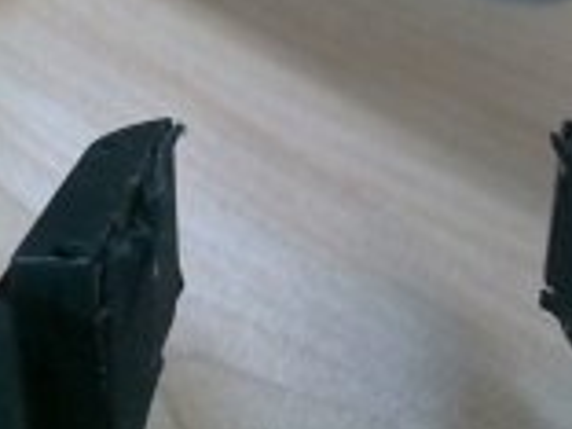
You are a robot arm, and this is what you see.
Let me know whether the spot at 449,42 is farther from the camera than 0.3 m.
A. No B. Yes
A.
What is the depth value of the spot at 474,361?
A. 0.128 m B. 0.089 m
A.
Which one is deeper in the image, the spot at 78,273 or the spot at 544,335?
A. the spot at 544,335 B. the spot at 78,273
A.
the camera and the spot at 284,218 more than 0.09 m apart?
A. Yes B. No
A.
